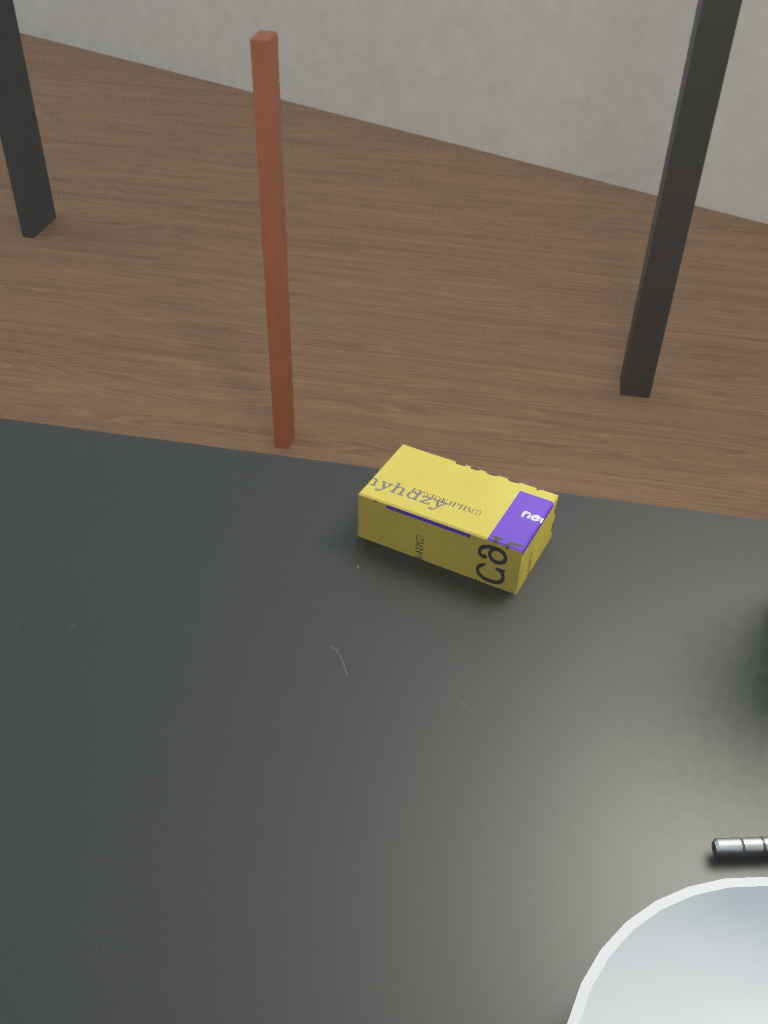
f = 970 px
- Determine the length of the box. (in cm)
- 8.8 centimetres
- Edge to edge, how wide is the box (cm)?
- 5.1 centimetres
